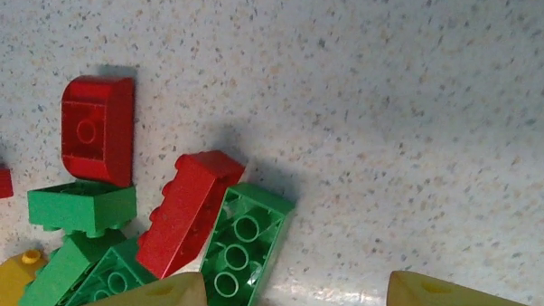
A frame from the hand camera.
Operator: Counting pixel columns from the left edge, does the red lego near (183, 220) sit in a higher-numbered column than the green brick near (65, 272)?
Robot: yes
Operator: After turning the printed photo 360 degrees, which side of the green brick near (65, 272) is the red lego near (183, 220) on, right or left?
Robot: right
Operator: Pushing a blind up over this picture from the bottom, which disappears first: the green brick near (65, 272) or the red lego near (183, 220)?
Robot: the green brick
